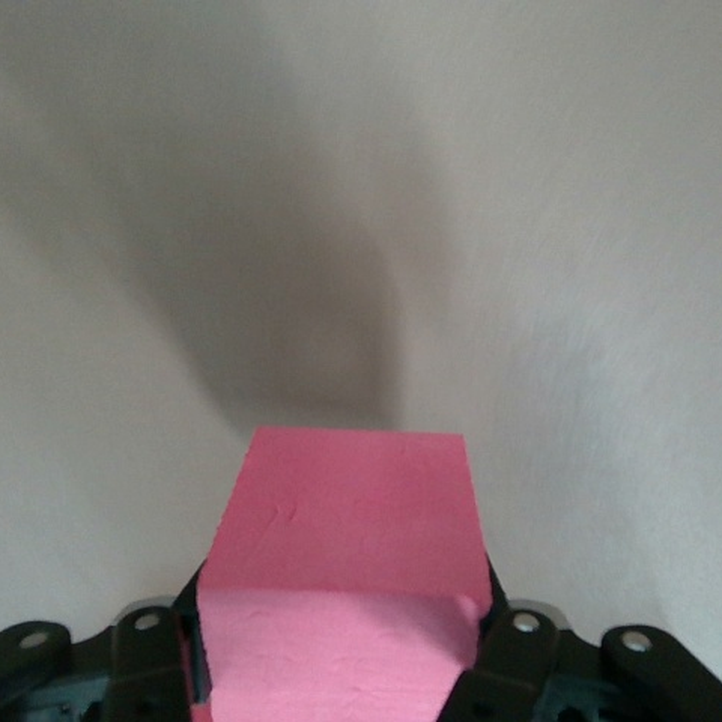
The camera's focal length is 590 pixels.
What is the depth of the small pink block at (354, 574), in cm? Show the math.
Physical size ≈ 5.6 cm
Edge pixels: (200, 574), (488, 574)
Apparent size = 488 - 200 = 288 px
Depth = focal length × physical size / apparent size = 590 × 5.6 / 288 = 11.5 cm
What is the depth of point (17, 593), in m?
0.27
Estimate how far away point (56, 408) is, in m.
0.23
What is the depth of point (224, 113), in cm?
18.2
